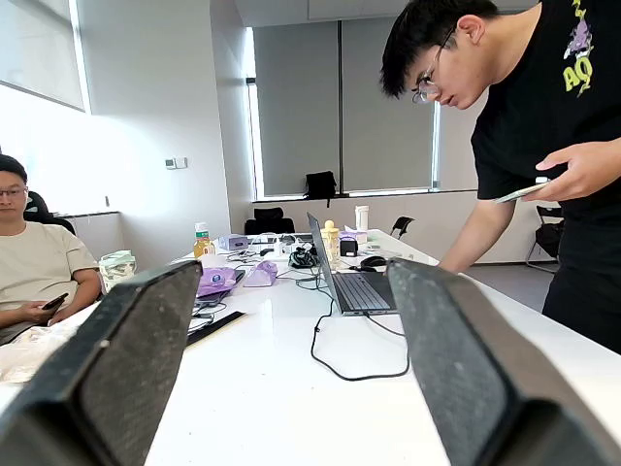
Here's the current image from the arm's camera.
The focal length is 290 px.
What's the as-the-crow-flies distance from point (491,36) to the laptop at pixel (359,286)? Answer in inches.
24.2 inches
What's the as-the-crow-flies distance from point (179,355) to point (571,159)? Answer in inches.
24.0 inches
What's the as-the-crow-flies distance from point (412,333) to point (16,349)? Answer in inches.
27.1 inches
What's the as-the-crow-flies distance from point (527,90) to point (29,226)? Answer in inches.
63.7 inches
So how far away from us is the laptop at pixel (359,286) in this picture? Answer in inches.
32.2 inches
